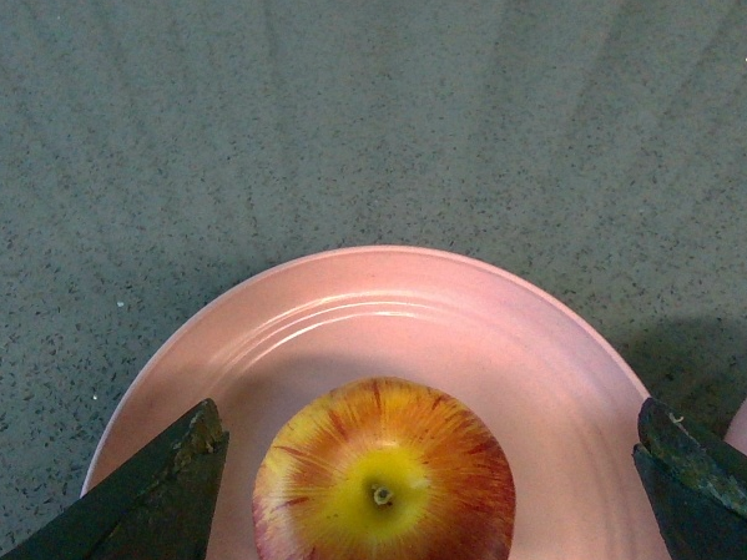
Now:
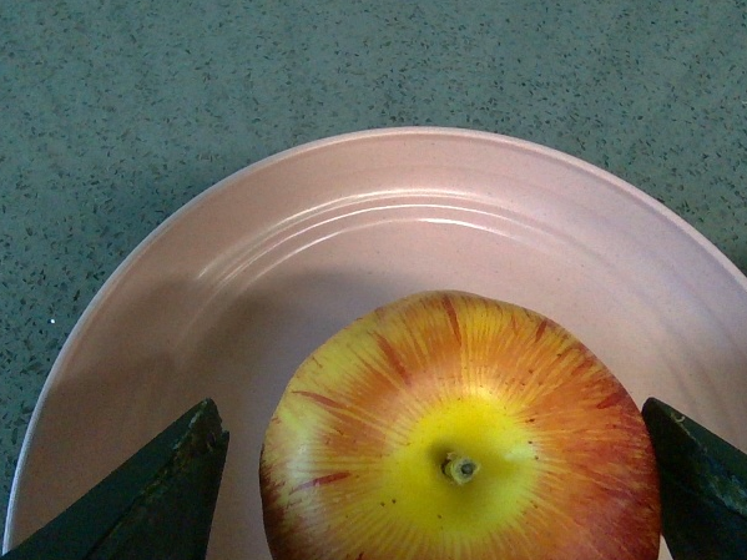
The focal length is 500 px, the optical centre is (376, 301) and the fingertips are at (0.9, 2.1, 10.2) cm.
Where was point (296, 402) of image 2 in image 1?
[275, 453]
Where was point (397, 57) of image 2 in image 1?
[366, 181]
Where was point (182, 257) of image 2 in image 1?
[197, 349]
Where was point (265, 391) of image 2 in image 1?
[258, 447]
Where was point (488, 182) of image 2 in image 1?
[430, 285]
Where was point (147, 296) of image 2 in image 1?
[171, 379]
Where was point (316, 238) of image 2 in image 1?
[299, 330]
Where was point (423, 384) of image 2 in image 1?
[356, 440]
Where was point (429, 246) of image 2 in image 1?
[386, 333]
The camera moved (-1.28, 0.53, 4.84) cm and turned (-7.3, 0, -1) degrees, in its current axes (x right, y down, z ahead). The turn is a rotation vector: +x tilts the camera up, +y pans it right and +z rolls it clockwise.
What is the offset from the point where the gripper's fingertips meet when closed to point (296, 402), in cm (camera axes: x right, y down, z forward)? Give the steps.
Same point in image 1: (275, 453)
Lens distortion: small
Corrected for the turn = (275, 453) rotated by (7.3, 0, 1) degrees = (276, 384)
Disparity in x = 276 - 296 = -20 px
Pixels from centre = 276 - 376 = -100 px
Depth = (focal length * move right - pixels from centre * move ahead) / disparity = (500 * (-1.28) - (-100) * 4.84) / (-20) = (-640 - (-484)) / (-20) = -156 / (-20) = 7.8 cm
Right of the camera = (x - centre x) * depth / focal length = (296 - 376) * 7.8 / 500 = -1.2 cm
Down from the camera = (y - centre y) * depth / focal length = (402 - 301) * 7.8 / 500 = 1.6 cm
Offset = (right, down, depth) - fingertips = (-1.2, 1.6, 7.8) - (0.9, 2.1, 10.2) = (-2.1, -0.5, -2.4) cm
Would closing now pinch that exact spot? maybe
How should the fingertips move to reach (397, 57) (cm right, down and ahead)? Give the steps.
Same point in image 1: (366, 181)
Lens distortion: small
Corrected for the turn = (366, 181) rotated by (7.3, 0, 1) degrees = (368, 111)
Disparity in y = 111 - 57 = 54 px
Pixels from centre = 111 - 301 = -190 px
Depth = (focal length * move down - pixels from centre * move ahead) / disparity = (500 * 0.53 - (-190) * 4.84) / 54 = (265 - (-919.6)) / 54 = 1184.6 / 54 = 21.9 cm
Right of the camera = (x - centre x) * depth / focal length = (397 - 376) * 21.9 / 500 = 0.9 cm
Down from the camera = (y - centre y) * depth / focal length = (57 - 301) * 21.9 / 500 = -10.7 cm
Offset = (right, down, depth) - fingertips = (0.9, -10.7, 21.9) - (0.9, 2.1, 10.2) = (0.0, -12.8, 11.7) cm
Would closing now pinch that exact spot? no
